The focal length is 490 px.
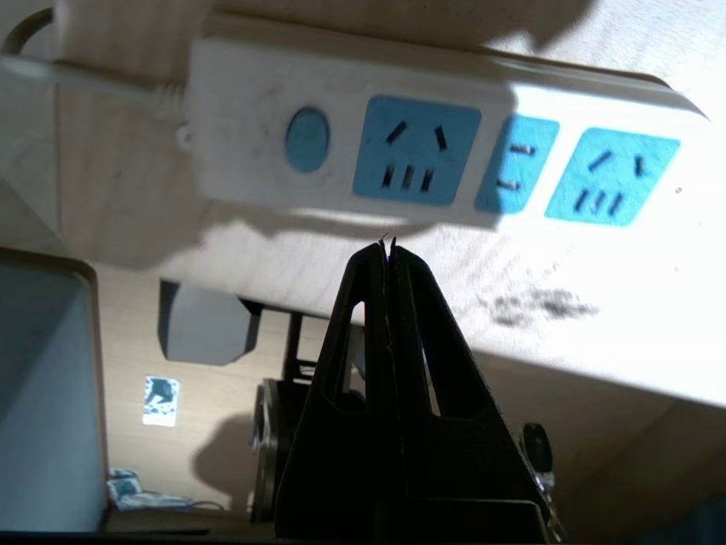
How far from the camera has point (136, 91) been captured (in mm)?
162

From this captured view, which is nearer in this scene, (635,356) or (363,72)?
(363,72)

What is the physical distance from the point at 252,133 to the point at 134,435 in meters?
1.64

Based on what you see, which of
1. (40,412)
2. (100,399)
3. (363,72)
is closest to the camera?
(363,72)

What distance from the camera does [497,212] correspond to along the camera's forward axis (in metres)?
0.16

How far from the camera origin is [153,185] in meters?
0.19

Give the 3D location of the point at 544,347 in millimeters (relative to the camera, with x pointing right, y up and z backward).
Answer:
(91, -38, -250)

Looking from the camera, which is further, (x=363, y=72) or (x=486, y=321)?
(x=486, y=321)

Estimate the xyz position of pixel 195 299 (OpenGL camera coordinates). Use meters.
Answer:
(-0.305, -0.049, -0.881)

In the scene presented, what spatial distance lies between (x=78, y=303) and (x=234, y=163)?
3.664 ft

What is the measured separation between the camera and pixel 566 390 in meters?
1.39

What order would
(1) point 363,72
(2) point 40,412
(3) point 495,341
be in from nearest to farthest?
1. (1) point 363,72
2. (3) point 495,341
3. (2) point 40,412

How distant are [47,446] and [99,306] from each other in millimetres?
343

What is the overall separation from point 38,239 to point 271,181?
1178 mm

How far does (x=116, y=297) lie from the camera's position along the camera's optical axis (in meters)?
1.20

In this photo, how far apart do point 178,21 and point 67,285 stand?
112.4 centimetres

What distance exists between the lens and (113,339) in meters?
1.28

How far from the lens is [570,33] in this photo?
158 millimetres

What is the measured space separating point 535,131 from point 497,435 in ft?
0.32

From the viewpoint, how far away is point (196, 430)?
1.51m

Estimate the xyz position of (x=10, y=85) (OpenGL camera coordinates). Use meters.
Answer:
(-0.658, 0.350, -0.888)

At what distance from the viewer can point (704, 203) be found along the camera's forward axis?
0.20 m

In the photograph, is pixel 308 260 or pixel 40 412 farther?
pixel 40 412
